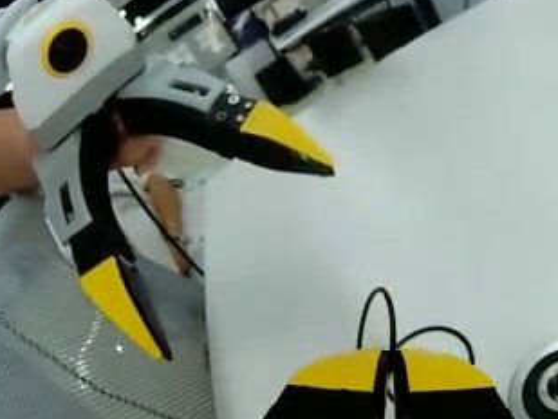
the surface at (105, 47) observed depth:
17.3 centimetres.
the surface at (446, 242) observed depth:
20.3 centimetres.
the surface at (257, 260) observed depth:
31.7 centimetres.
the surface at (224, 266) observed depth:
34.6 centimetres.
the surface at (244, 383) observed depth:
21.9 centimetres.
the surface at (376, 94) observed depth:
44.7 centimetres.
